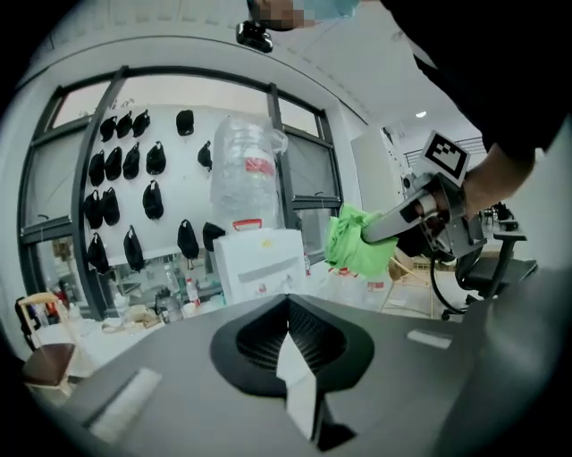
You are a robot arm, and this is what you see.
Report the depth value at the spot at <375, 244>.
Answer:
about 0.158 m
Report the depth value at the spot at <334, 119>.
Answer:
about 1.583 m
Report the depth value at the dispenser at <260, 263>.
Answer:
about 0.419 m
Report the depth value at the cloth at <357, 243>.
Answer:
about 0.158 m
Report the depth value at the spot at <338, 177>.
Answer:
about 1.687 m
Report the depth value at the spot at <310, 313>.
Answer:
about 0.077 m
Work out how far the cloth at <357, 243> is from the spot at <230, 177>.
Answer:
about 0.436 m
